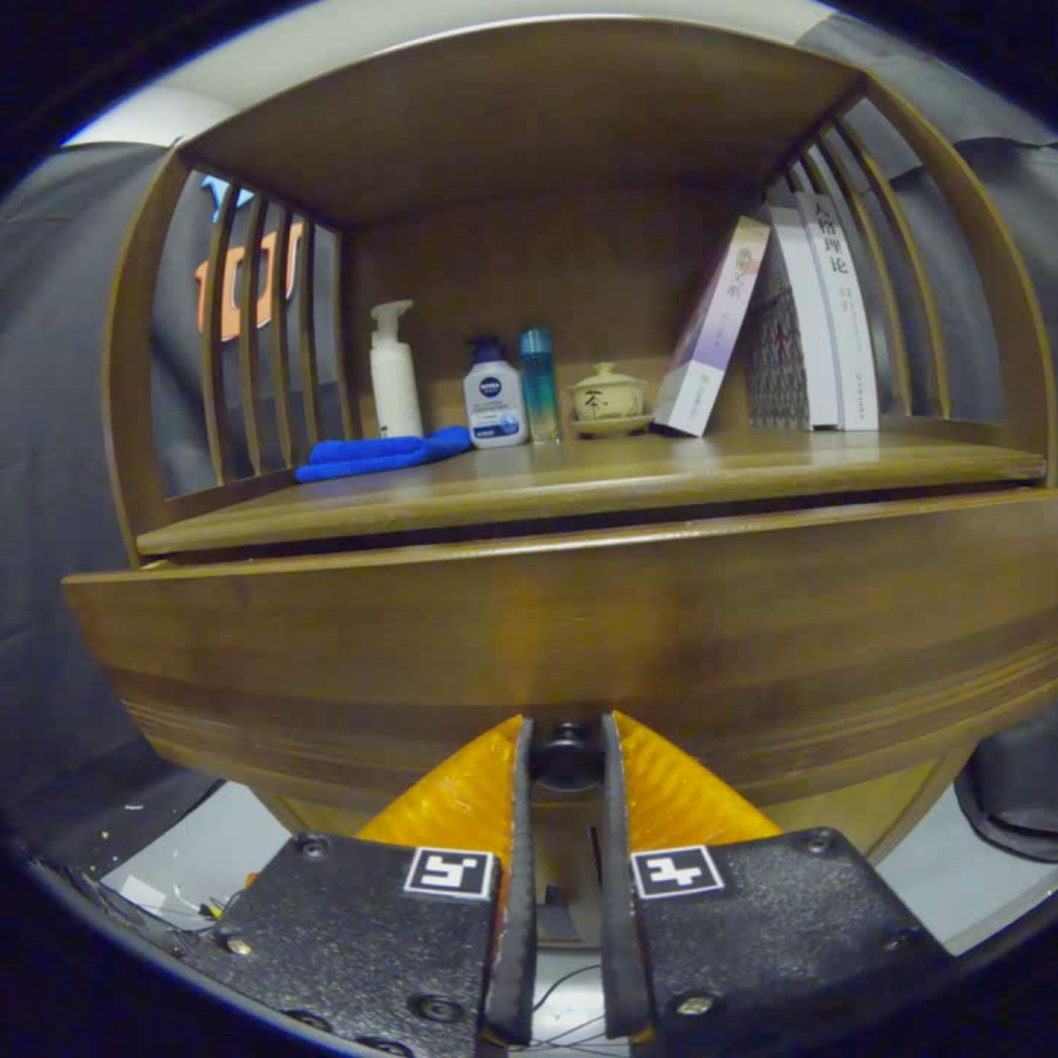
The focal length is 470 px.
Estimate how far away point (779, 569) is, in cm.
12.7
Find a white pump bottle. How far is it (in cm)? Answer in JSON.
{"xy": [393, 372], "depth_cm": 42.5}
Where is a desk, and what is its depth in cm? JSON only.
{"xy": [651, 479], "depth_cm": 17.7}
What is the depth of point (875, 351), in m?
0.317
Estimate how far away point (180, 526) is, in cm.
21.7
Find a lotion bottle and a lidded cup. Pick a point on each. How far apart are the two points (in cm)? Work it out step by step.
Lotion bottle: at (492, 394), depth ≈ 47.1 cm
Lidded cup: at (607, 397), depth ≈ 43.0 cm
Gap in the image plane ≈ 11.8 cm
Depth gap = 47.1 − 43.0 = 4.1 cm
Distance = √(gap in the image plane² + depth gap²) = √(11.8² + 4.1²) = 12.5 cm
